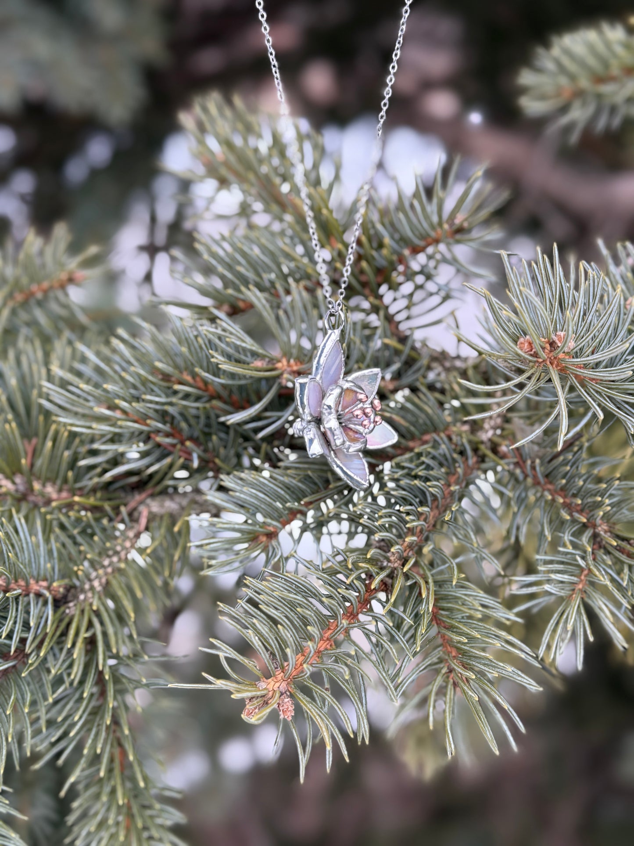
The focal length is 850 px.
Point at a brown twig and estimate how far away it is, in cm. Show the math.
Pixel: (309, 659)
Opposite edges: (249, 718), (381, 583)
Span in the image = √((381 − 249)² + (718 − 583)²) = 189 px
Actual span ≈ 4.5 cm
Distance from the camera = focal length × actual span ÷ span in the image = 850 × 4.5 ÷ 189 = 20.2 cm
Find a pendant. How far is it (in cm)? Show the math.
Pixel: (341, 413)
Opposite edges: (324, 338), (361, 489)
Span in the image = √((361 − 324)² + (489 − 338)²) = 155 px
Actual span ≈ 4.3 cm
Distance from the camera = focal length × actual span ÷ span in the image = 850 × 4.3 ÷ 155 = 23.6 cm
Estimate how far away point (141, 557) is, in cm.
26.0
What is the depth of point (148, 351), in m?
0.264
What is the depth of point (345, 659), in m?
0.207
